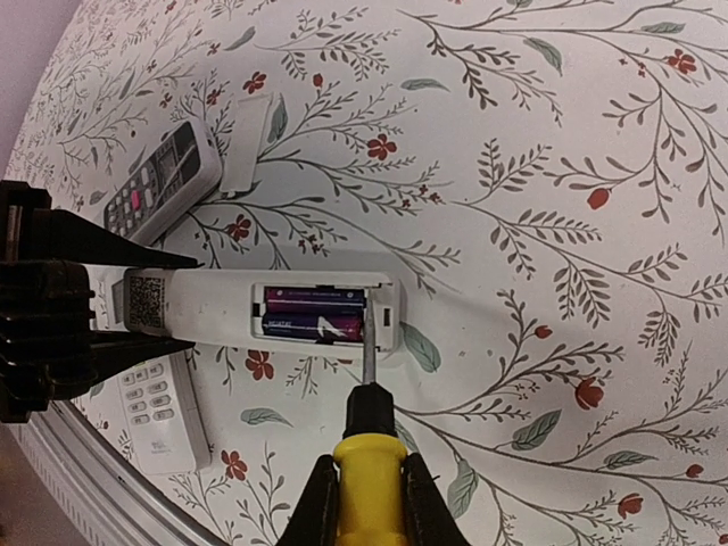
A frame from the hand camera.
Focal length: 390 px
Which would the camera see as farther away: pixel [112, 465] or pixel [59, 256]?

pixel [112, 465]

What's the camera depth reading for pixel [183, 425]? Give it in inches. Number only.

7.3

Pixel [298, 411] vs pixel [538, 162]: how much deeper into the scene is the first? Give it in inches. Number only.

1.0

